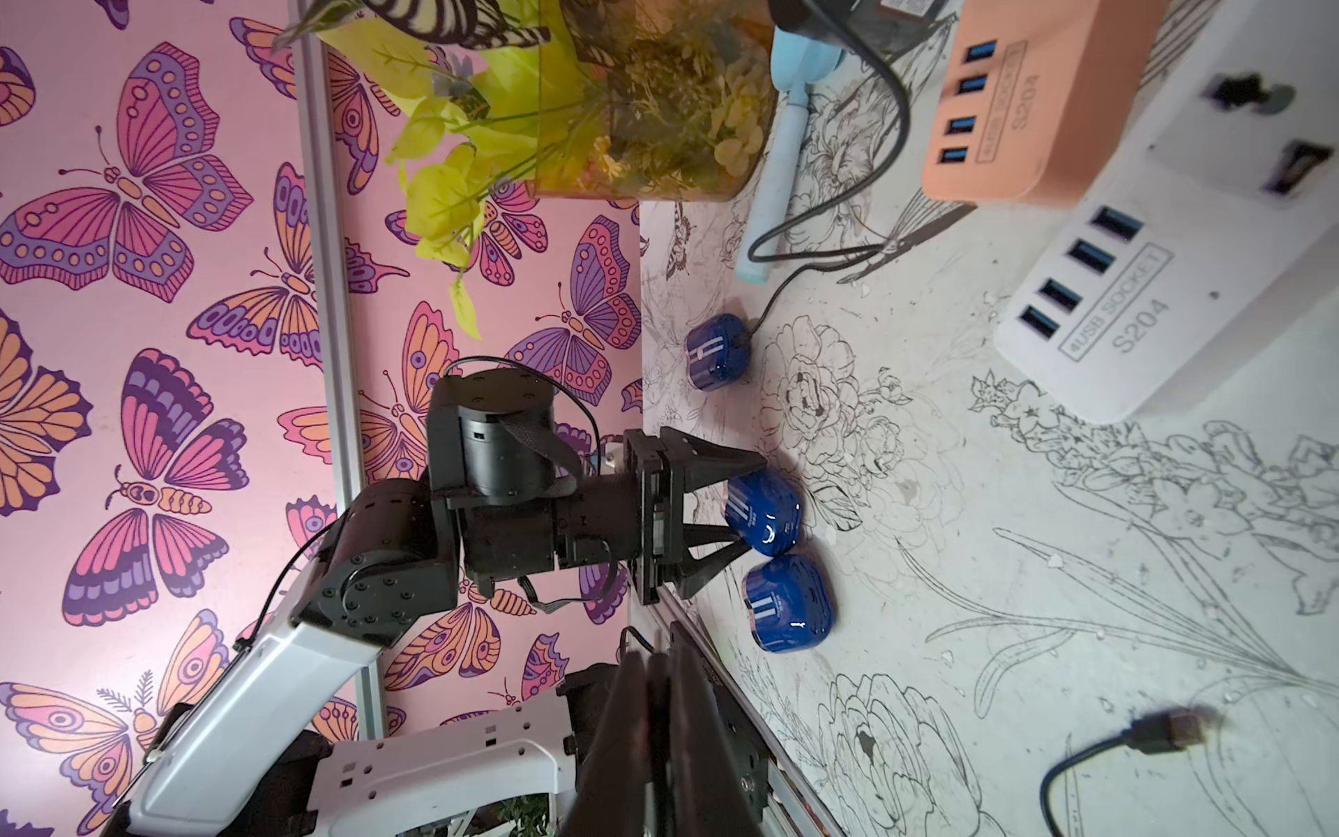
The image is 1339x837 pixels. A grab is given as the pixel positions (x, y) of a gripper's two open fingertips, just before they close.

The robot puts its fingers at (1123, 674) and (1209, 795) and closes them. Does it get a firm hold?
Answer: Yes

